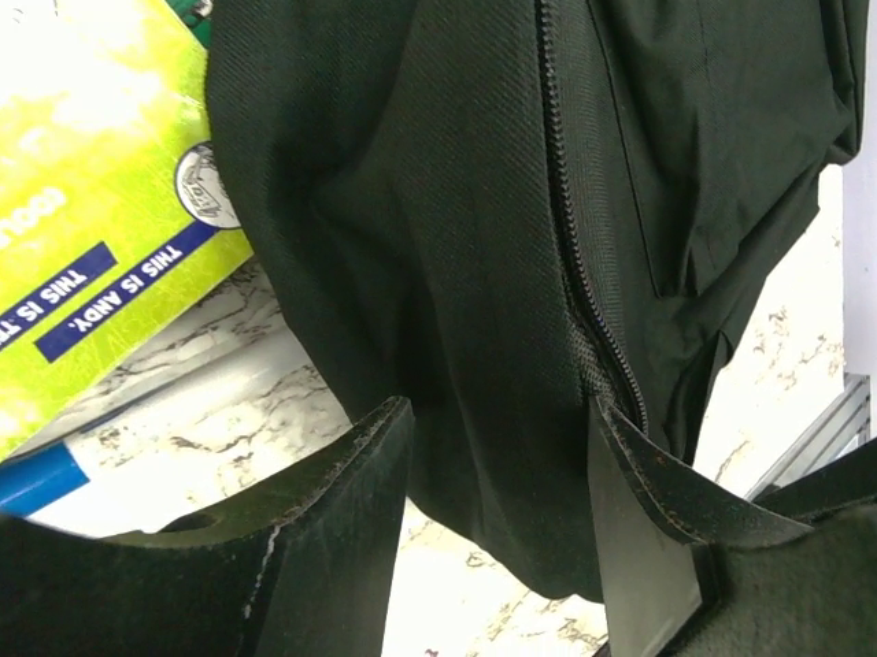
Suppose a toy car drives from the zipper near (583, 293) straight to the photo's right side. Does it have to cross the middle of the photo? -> No.
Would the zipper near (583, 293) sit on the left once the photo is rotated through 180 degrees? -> Yes.
